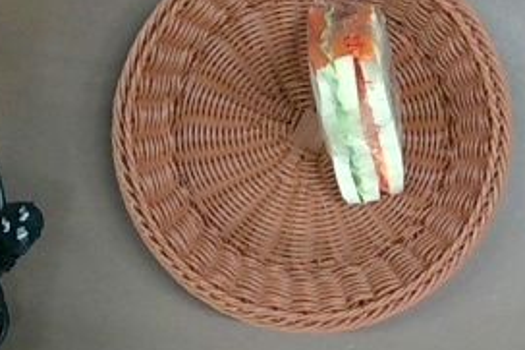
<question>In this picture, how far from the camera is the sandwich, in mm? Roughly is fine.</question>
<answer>484</answer>
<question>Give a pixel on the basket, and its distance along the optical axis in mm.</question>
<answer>[215, 142], 579 mm</answer>
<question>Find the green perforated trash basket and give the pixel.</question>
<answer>green perforated trash basket not visible</answer>
